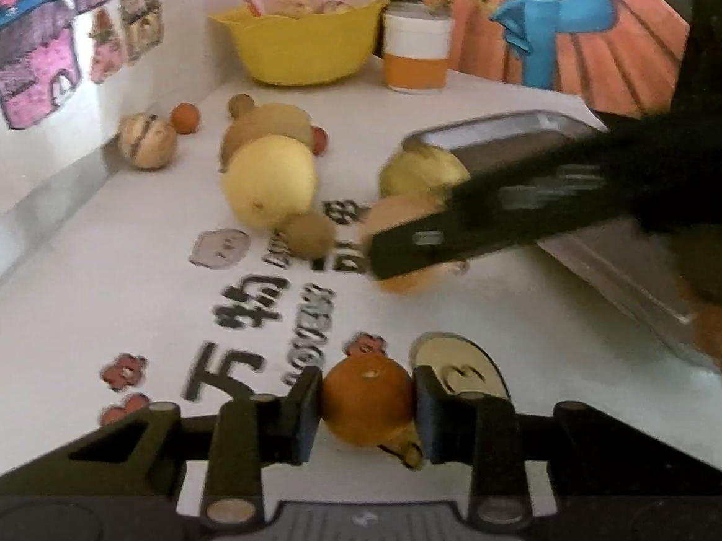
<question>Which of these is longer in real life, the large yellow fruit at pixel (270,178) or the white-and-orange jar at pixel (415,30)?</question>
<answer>the white-and-orange jar</answer>
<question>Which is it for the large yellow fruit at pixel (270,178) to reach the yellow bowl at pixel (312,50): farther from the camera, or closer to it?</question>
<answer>farther</answer>
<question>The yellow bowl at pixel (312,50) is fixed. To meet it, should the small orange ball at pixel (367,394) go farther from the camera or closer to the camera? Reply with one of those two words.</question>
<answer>farther</answer>
